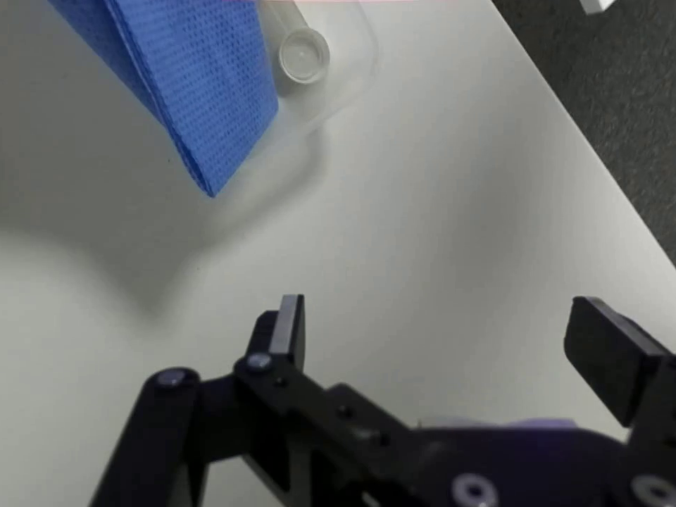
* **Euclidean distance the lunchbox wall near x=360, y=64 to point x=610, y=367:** 0.25m.
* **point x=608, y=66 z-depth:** 1.43m.
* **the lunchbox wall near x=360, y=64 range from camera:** 0.33m.
